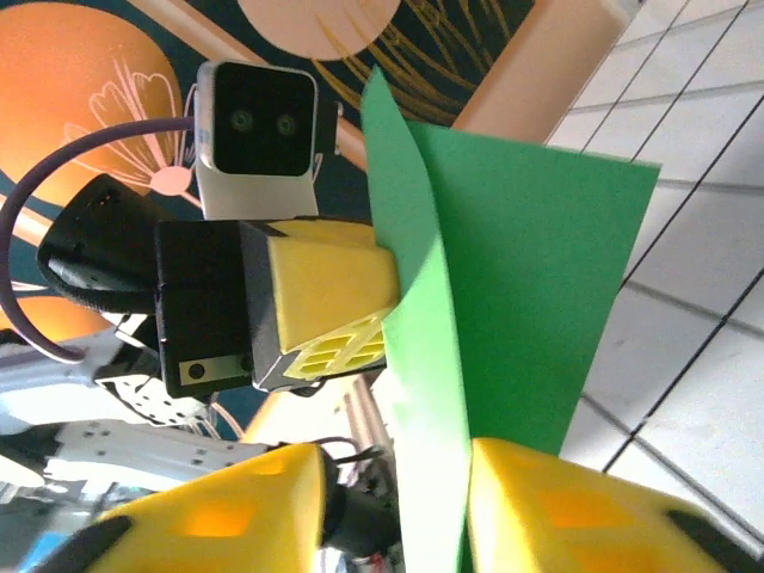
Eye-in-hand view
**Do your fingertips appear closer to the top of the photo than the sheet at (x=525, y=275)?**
No.

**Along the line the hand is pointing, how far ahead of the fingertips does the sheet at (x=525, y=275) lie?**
It's 3.1 centimeters.

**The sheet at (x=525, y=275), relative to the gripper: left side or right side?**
For the sheet at (x=525, y=275), it's right.

